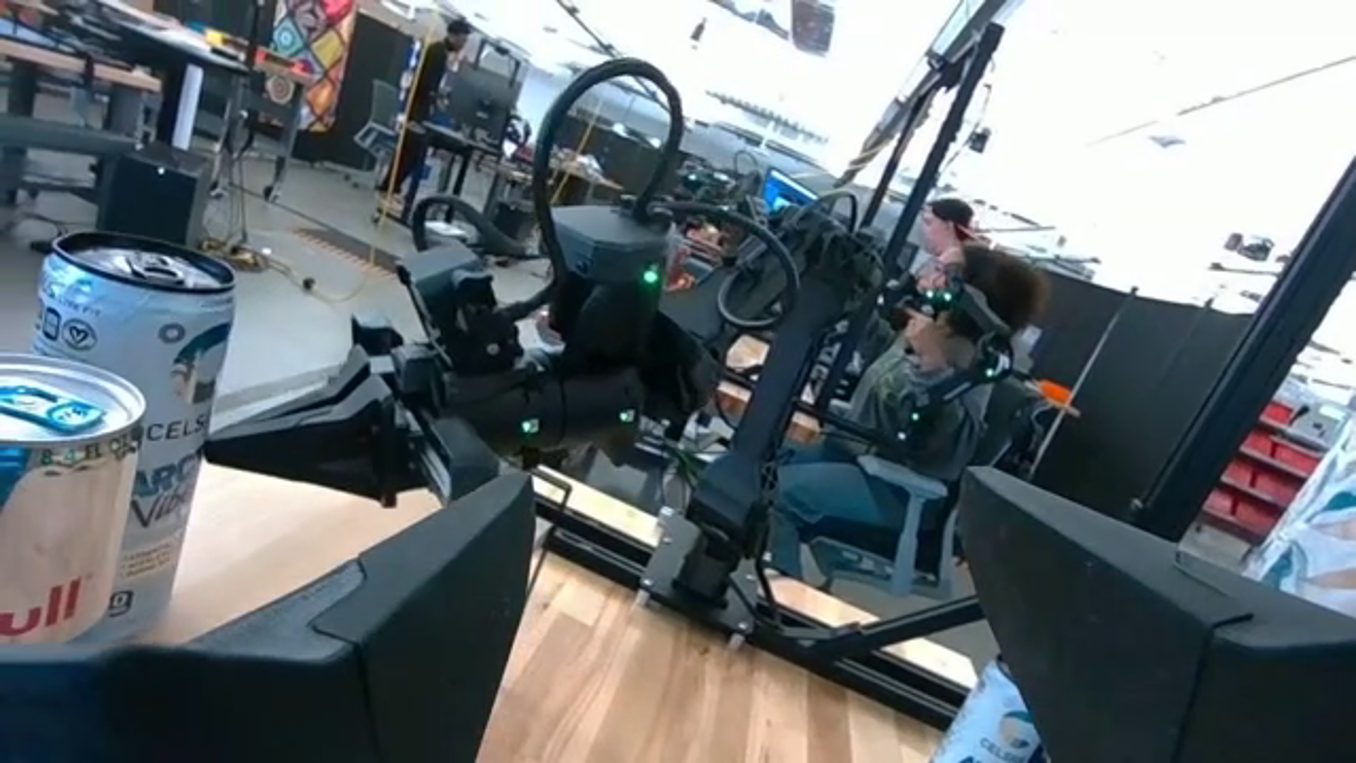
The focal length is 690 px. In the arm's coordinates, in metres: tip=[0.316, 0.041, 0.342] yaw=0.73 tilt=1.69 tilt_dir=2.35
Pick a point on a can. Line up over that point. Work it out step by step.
Can: pixel (73, 410)
Where the gripper would land: below the picture
Gap right in the picture ≈ -0.166 m
Gap up in the picture ≈ 0.081 m
Picture right, in the arm's axes = (cos(yaw), sin(yaw)) = (cos(0.73), sin(0.73)) = (0.745, 0.667)
Picture up, in the arm's axes = (-sin(yaw), cos(yaw)) = (-0.667, 0.745)
Move = gap right × picture right + gap up × picture up = -0.166 × (0.745, 0.667) + 0.081 × (-0.667, 0.745) = (-0.178, -0.050) m
New position = tip + move = (0.316, 0.041) + (-0.178, -0.050) = (0.138, -0.009) m
Distance to move = √((-0.178)² + (-0.050)²) = 0.185 m
Lined up before the move (within 0.02 m)? 0.185 ≥ 0.02, so no
